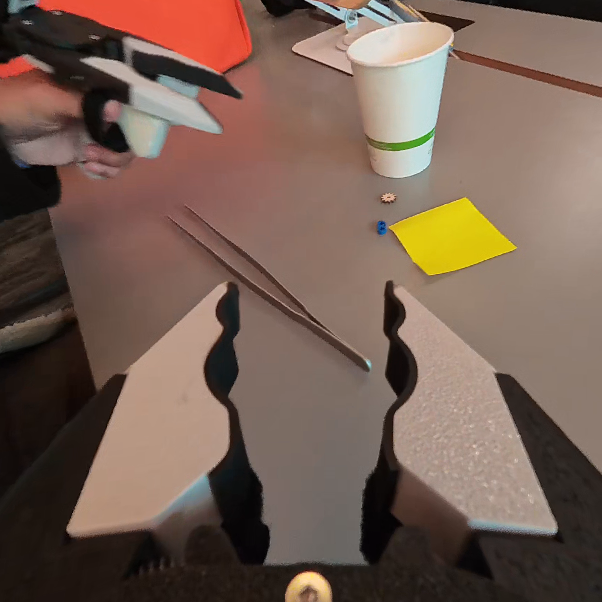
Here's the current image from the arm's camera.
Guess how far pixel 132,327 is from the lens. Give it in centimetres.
34.7cm.
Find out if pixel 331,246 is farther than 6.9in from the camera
Yep.
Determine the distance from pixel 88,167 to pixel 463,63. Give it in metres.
0.499m.
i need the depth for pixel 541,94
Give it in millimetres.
462mm.
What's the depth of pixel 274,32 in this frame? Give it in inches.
32.5in.
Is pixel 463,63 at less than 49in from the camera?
Yep.
